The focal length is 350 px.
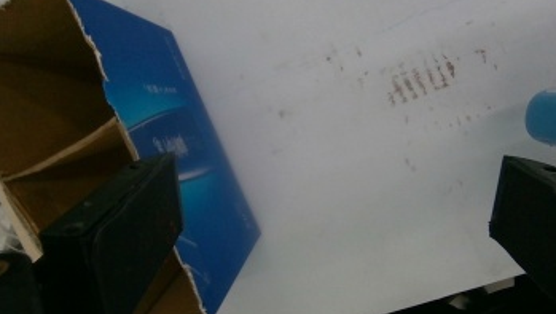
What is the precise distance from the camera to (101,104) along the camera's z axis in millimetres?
374

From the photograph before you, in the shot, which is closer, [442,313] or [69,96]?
[69,96]

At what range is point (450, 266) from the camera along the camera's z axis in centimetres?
37.6

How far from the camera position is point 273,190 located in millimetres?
391

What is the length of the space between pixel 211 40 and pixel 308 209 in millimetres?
213

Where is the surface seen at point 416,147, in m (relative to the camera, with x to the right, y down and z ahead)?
(0.148, -0.010, 0.358)

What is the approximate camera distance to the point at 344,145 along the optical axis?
1.213 ft

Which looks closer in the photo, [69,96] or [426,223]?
[69,96]

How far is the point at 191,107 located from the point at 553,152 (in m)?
0.373

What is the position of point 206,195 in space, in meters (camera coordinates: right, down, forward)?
(-0.062, 0.033, 0.307)

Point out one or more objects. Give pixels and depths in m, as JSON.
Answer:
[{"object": "open box", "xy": [82, 112], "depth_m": 0.345}]

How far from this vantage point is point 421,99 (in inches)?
13.73

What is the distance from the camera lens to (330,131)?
1.212ft

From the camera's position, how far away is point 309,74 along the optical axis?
362mm

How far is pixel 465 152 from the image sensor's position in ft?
1.153

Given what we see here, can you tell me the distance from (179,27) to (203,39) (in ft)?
0.095

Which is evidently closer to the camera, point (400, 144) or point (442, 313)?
point (400, 144)

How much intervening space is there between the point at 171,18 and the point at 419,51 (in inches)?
10.47
